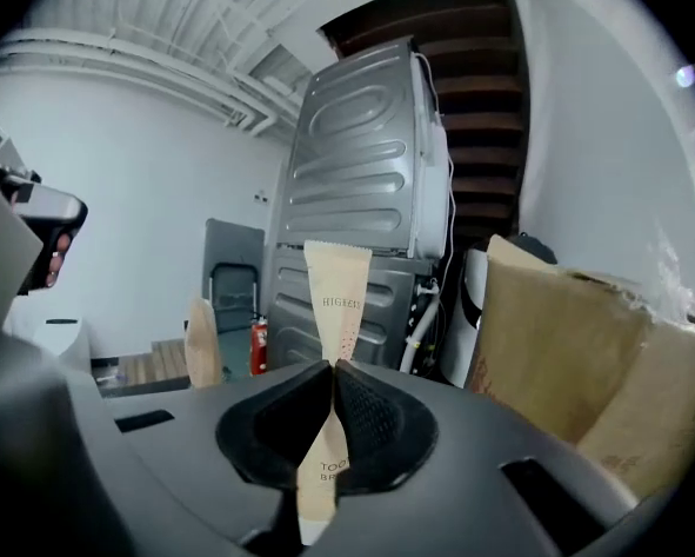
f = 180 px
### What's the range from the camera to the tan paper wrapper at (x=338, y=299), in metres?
0.114 metres

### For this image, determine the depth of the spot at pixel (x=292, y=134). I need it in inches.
75.9 inches

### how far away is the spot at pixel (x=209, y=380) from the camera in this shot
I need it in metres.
0.166 metres

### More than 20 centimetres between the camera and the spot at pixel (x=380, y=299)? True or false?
True

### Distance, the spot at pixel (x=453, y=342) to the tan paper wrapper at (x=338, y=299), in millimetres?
1069 millimetres

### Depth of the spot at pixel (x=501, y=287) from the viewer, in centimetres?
29.0 centimetres

